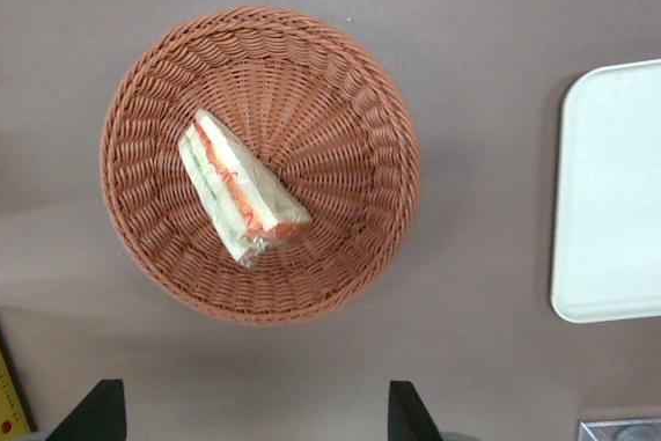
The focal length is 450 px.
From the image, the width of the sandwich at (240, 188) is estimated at 64mm.
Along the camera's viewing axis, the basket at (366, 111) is 413mm out.
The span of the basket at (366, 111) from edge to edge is 288mm.
